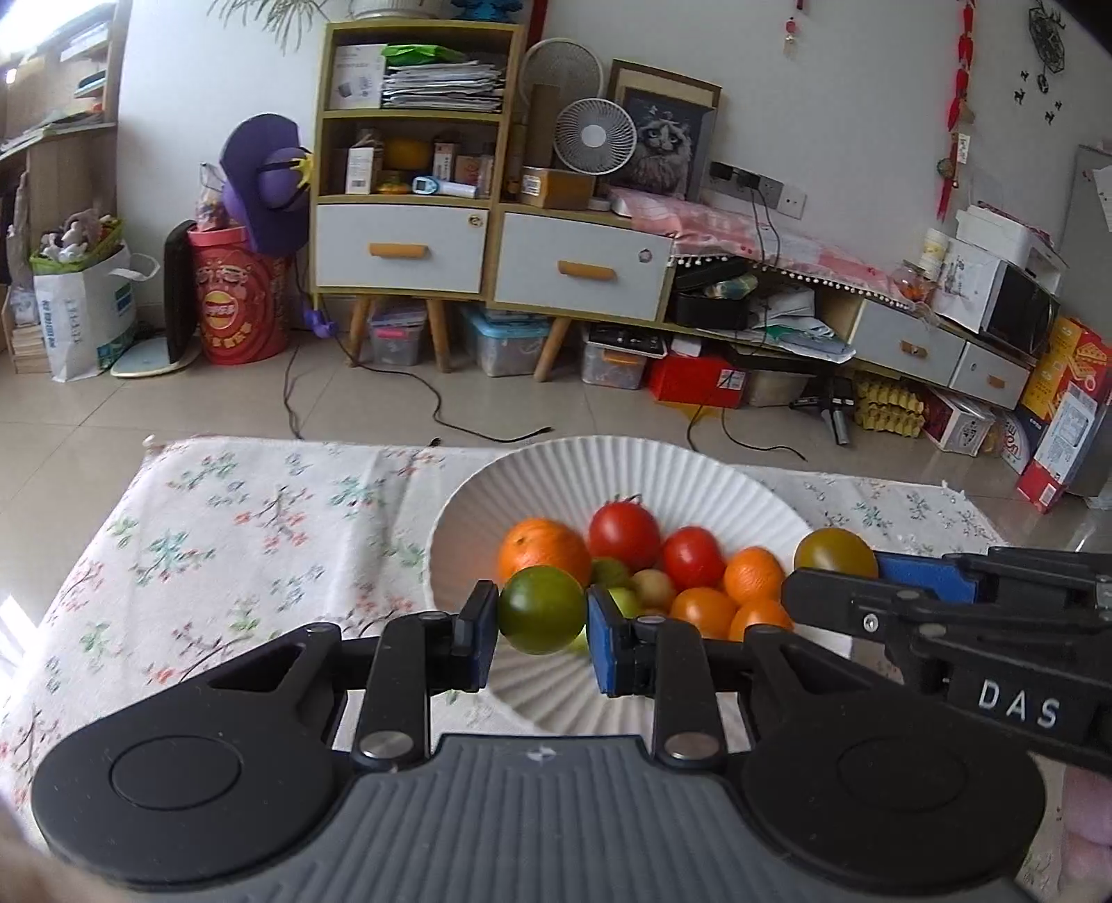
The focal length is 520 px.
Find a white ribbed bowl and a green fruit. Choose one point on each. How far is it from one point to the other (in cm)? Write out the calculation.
White ribbed bowl: at (561, 481), depth ≈ 29.8 cm
Green fruit: at (542, 606), depth ≈ 14.1 cm
Difference in the image plane ≈ 3.5 cm
Depth difference = 29.8 − 14.1 = 15.7 cm
Straight-line distance = √(difference in the image plane² + depth difference²) = √(3.5² + 15.7²) = 16.1 cm
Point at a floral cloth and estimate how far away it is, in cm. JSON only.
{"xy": [229, 544], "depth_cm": 26.1}
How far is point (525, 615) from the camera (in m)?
0.141
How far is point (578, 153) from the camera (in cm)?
98.2
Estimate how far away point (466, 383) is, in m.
1.154
